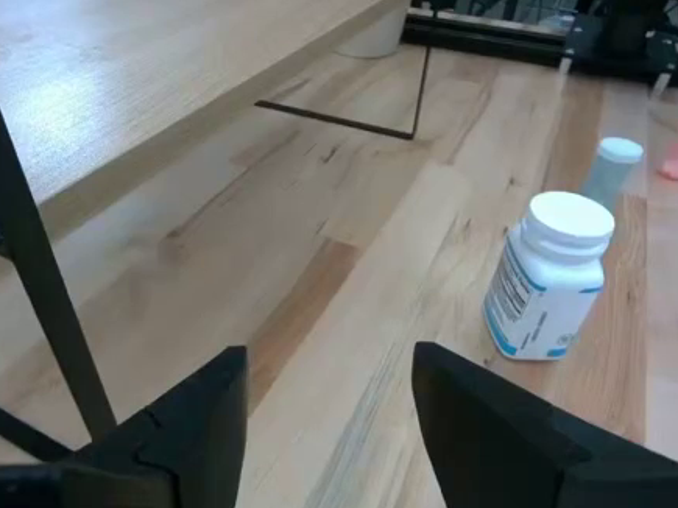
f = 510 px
Query: Which is farther from the robot gripper's fingertips: the round white cap at (619, 150), or the chunky white bottle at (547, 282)?
Result: the round white cap
Query: Which way should the gripper move sideways to get away from the label, left or right?
Result: left
Query: On the screen, to get to the round white cap at (619, 150), which vertical direction does the label need to take?
Result: up
